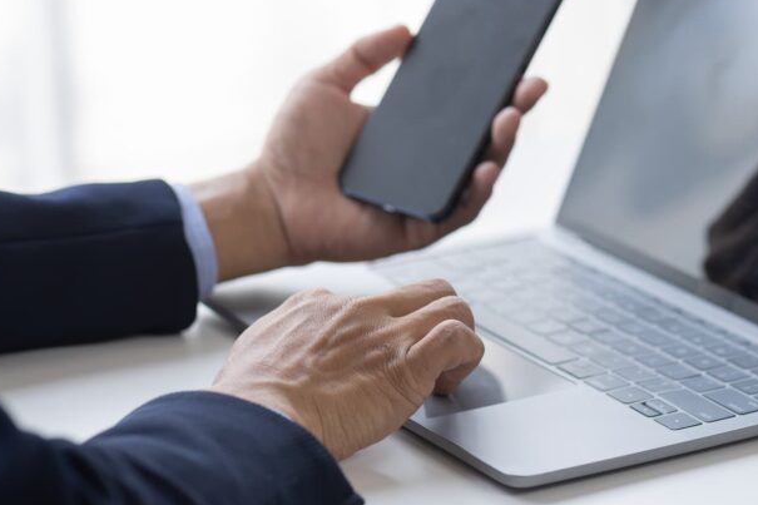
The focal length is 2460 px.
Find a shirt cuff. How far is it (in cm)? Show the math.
Pixel: (198, 239)
Edges: (183, 184), (208, 295)
Apparent span = sqrt((208 - 183)**2 + (295 - 184)**2) = 114 px
Actual span ~ 5.8 cm
Depth = focal length * actual span / apparent span = 2460 * 5.8 / 114 = 125.2 cm
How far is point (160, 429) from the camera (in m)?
1.021
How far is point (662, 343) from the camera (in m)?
1.187
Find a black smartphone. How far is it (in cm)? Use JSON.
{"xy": [452, 83], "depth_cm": 129.7}
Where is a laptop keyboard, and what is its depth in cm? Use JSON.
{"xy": [619, 337], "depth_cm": 119.5}
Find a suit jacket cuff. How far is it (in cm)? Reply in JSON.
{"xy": [248, 474], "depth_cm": 100.4}
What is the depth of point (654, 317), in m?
1.226
